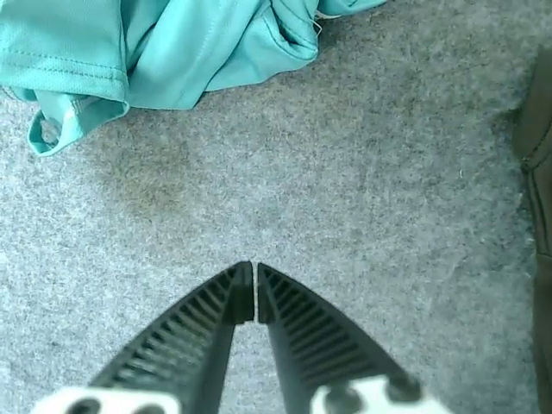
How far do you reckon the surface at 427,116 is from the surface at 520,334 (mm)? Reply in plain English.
Roughly 148 millimetres in a straight line.

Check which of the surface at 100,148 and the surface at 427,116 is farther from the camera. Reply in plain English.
The surface at 100,148 is further away.

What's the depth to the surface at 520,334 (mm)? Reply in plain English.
It's roughly 244 millimetres from the lens.

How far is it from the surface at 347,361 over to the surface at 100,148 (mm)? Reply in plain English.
~251 millimetres

